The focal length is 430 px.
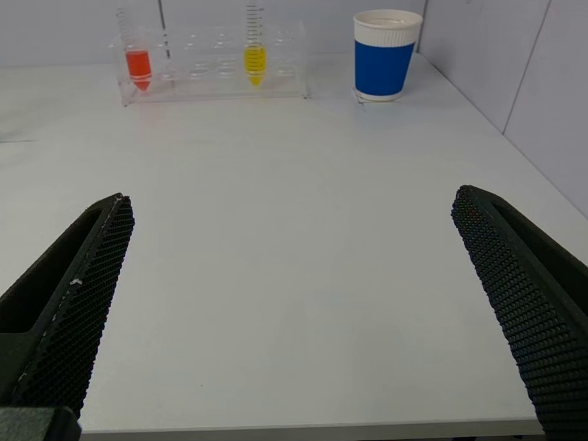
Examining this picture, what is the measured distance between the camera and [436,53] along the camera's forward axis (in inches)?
24.37

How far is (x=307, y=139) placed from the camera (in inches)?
17.76

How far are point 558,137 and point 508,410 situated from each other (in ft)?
0.851

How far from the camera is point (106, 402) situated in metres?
0.219

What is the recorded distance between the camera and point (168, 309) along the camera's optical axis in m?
0.270

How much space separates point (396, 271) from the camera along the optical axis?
301mm

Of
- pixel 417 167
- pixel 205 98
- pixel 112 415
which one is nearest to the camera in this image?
pixel 112 415

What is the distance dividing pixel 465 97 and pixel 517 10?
0.398 ft

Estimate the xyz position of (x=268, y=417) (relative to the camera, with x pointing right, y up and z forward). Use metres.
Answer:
(-0.013, -0.100, 0.215)

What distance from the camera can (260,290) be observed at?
0.934ft

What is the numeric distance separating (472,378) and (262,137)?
0.306 meters

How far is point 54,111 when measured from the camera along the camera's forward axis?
0.510 meters

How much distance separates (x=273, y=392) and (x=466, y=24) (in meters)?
0.500

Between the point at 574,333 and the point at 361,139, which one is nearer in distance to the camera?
the point at 574,333

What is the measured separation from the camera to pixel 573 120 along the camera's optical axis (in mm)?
364

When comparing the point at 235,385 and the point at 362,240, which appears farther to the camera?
the point at 362,240

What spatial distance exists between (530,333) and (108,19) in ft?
2.315

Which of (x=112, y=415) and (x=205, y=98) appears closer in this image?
(x=112, y=415)

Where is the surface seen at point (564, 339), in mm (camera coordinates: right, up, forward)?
(49, -22, 80)

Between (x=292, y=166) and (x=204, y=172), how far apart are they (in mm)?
84

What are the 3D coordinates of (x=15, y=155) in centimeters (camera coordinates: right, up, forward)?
(-29.3, 6.9, 42.4)

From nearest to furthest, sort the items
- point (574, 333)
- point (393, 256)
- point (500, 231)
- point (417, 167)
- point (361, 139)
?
point (574, 333) < point (500, 231) < point (393, 256) < point (417, 167) < point (361, 139)

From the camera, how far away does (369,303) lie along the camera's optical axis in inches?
10.93
